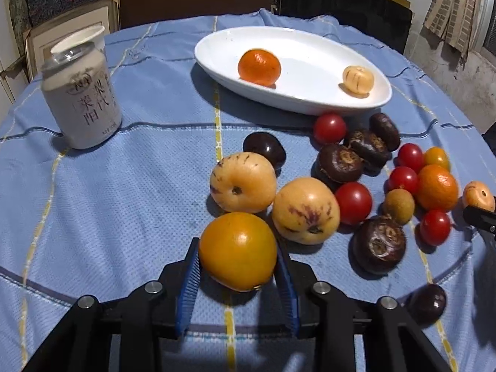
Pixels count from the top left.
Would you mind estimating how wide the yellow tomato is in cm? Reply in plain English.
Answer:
Somewhere near 3.7 cm.
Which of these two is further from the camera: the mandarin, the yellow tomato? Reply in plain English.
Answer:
The mandarin is further.
